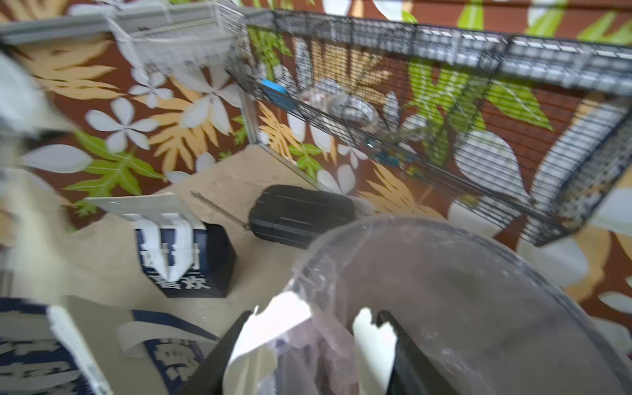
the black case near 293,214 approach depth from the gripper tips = 0.385 metres
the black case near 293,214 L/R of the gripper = Left
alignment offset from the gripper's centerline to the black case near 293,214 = 0.054 metres left and 0.179 metres down
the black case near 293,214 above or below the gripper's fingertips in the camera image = Above
